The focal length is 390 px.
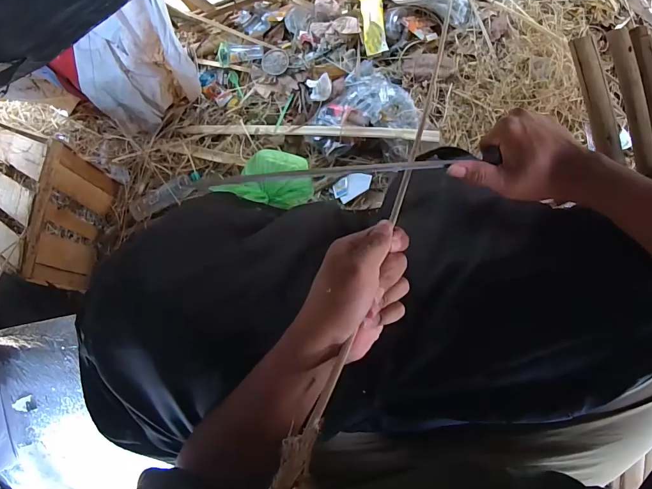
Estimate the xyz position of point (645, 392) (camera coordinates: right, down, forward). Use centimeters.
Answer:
(30.4, 15.9, 26.8)

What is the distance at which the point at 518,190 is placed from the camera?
336mm

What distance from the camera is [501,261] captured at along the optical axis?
37.7cm

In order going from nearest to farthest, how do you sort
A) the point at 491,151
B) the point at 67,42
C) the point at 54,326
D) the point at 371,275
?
the point at 371,275 < the point at 491,151 < the point at 67,42 < the point at 54,326

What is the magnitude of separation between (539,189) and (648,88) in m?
0.407

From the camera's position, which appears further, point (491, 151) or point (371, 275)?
point (491, 151)

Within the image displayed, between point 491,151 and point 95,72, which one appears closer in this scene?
point 491,151

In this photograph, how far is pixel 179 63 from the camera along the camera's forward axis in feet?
2.424

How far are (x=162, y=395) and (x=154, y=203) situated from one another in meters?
0.744

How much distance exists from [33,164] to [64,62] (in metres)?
0.332

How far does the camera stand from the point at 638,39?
435mm

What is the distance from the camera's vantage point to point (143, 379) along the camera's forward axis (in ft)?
1.170

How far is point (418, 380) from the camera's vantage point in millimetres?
368

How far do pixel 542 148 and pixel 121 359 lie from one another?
462 millimetres

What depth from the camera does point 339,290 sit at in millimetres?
297

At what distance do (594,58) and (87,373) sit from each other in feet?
2.704

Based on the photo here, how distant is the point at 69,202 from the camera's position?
1079 millimetres

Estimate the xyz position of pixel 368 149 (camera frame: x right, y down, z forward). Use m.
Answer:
(0.112, -0.250, 1.018)

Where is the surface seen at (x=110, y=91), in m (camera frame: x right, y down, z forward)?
(-0.497, -0.328, 0.745)

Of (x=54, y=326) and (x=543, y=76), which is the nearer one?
(x=54, y=326)

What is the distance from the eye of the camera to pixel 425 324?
1.266ft

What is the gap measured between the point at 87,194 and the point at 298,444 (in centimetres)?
97.4

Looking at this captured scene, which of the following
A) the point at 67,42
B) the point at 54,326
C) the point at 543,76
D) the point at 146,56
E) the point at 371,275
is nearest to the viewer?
the point at 371,275
